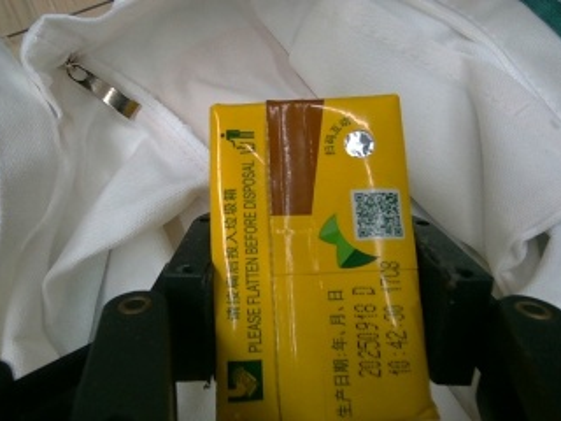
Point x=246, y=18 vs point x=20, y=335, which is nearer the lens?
Closer: point x=20, y=335
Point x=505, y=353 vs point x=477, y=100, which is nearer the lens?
Closer: point x=505, y=353
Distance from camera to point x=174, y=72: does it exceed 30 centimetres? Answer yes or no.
No.
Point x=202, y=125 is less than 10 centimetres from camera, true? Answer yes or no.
No.
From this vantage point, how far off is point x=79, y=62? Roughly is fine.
Somewhere near 16 centimetres.
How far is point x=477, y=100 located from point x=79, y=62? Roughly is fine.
That's roughly 17 centimetres.
